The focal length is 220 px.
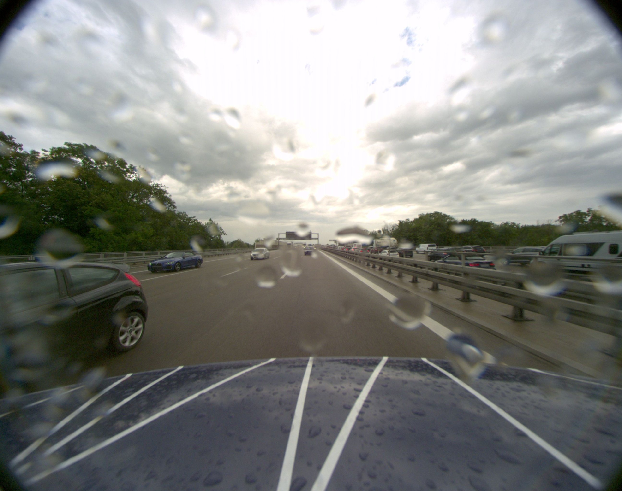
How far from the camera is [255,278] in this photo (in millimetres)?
11635

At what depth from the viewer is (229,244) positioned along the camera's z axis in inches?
2214

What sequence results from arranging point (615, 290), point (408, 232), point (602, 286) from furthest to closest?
1. point (408, 232)
2. point (602, 286)
3. point (615, 290)

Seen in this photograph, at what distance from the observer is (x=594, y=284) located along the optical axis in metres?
10.8

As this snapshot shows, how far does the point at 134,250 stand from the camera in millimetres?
27501

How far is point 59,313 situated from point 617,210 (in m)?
72.4

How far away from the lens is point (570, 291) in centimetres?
963

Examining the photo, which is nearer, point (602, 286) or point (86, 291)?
point (86, 291)

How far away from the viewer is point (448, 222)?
71.5 metres

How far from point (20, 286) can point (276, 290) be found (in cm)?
627

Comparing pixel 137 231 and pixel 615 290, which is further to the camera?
pixel 137 231

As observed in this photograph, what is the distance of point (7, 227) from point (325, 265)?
3453cm

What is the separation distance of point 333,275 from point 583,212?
5792 cm

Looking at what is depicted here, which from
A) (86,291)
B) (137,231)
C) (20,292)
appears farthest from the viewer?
(137,231)

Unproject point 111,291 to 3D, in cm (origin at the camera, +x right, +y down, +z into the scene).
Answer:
(-321, 70, 349)

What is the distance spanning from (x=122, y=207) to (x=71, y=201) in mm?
6800

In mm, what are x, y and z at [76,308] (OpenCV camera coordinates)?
(-3033, 774, 2811)

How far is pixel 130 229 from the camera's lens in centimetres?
2979

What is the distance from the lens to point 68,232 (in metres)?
27.9

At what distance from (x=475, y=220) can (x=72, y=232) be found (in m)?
83.4

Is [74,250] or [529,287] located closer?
[529,287]

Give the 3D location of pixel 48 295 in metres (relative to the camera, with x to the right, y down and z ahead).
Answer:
(-3.27, 0.59, 2.71)

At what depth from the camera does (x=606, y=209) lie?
128 ft
